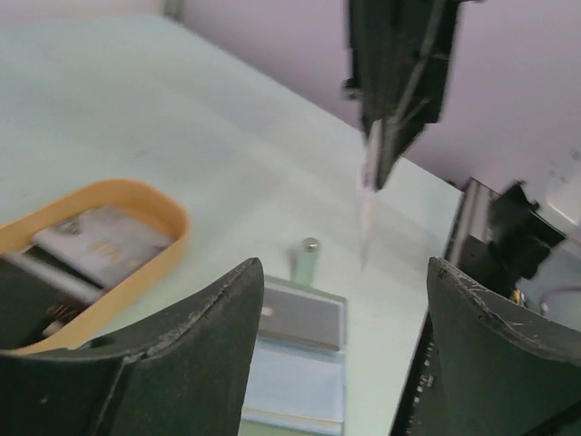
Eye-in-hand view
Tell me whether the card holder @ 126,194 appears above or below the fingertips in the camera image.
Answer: Above.
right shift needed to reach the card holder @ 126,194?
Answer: No.
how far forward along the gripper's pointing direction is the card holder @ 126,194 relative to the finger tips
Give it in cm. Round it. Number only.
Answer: 18
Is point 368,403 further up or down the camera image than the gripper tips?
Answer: Down.
